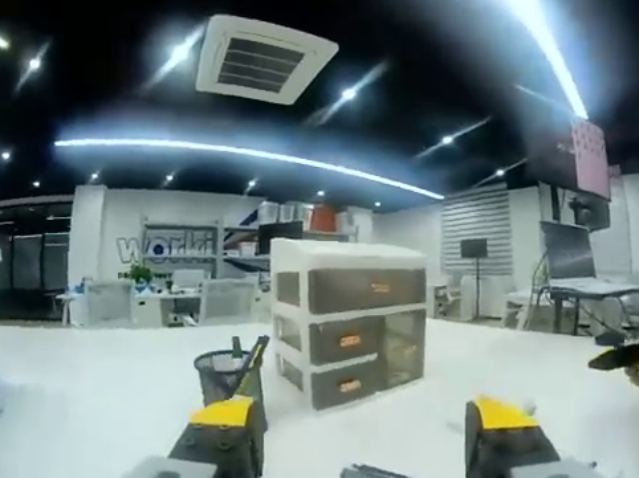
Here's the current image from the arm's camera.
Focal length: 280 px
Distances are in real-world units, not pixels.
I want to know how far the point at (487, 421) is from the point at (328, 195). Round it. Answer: ~6.0 m
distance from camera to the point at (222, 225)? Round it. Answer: ~5.0 m
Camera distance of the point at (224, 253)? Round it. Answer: ~5.0 m
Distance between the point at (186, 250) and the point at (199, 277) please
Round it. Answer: ~1.6 m
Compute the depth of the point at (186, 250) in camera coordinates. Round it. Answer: ~4.7 m
